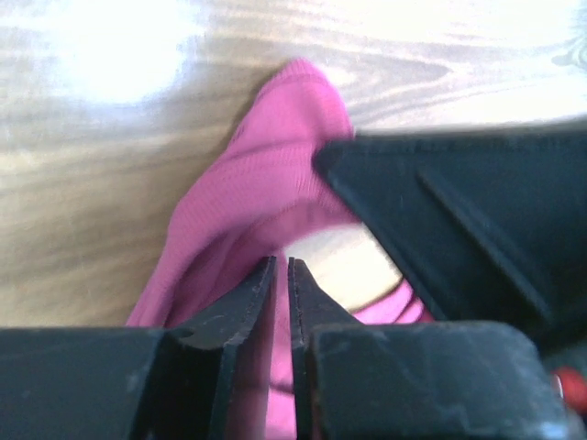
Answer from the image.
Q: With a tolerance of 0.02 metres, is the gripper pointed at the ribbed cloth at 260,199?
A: no
